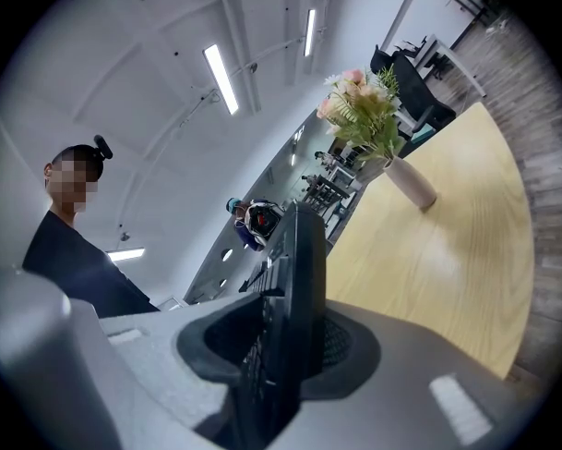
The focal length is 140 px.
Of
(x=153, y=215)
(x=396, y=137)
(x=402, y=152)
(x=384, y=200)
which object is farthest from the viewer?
(x=153, y=215)

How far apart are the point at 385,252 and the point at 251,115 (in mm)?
4509

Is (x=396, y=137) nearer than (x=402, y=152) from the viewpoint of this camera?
Yes

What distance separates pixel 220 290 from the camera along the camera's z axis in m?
4.725

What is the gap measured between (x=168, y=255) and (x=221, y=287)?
2338 mm

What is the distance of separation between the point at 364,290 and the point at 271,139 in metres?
3.951

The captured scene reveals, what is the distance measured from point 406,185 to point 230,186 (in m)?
3.546

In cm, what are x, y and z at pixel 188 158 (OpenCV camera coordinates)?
(-207.0, -149.8, 264.0)

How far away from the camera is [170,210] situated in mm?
2861

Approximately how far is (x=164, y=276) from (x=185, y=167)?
2.967 m

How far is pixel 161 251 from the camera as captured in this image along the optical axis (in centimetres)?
300.4

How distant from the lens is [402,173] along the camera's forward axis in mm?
209

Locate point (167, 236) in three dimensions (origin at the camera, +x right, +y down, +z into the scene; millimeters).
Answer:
(-2963, 285, 3059)

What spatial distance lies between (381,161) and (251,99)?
354.1 centimetres

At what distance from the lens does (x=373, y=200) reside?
512 millimetres

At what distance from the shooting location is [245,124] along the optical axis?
337.4 cm

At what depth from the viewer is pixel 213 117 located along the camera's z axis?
8.308 ft

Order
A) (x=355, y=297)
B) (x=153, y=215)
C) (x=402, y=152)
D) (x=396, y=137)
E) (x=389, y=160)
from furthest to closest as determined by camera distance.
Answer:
(x=153, y=215) → (x=402, y=152) → (x=355, y=297) → (x=389, y=160) → (x=396, y=137)

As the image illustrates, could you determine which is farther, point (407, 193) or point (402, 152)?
point (402, 152)

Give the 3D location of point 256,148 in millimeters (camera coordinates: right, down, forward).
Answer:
(-654, -2020, 3390)

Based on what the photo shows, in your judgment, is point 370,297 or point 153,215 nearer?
point 370,297

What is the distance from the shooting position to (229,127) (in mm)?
3036

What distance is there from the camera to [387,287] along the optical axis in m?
0.217
